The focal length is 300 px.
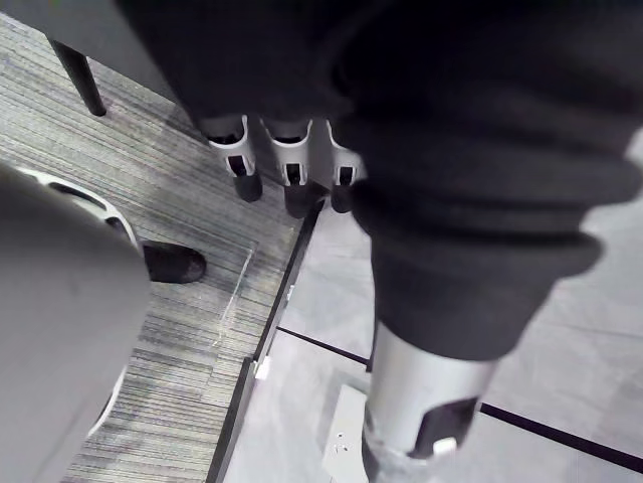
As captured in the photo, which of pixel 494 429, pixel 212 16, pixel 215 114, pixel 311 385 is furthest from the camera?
pixel 311 385

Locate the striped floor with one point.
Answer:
(152, 343)

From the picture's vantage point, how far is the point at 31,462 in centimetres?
9.0

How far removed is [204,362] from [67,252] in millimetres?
549

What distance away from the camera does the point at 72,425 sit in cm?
10.2

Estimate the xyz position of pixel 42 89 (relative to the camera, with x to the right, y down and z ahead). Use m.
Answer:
(-0.467, -0.265, 0.487)

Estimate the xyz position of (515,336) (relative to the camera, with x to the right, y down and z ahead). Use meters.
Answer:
(0.041, 0.019, 0.067)

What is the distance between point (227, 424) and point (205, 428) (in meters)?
0.040

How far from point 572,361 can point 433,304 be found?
17.6 centimetres

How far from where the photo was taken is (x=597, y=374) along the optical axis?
169mm

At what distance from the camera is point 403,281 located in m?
0.067

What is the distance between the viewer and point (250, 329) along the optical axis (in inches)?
24.19

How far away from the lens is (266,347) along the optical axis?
0.621m

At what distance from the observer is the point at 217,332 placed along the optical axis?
588mm

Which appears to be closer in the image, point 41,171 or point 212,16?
point 212,16

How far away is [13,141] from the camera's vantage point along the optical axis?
0.469 metres

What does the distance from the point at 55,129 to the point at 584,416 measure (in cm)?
73.1

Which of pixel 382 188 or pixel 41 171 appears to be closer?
pixel 382 188
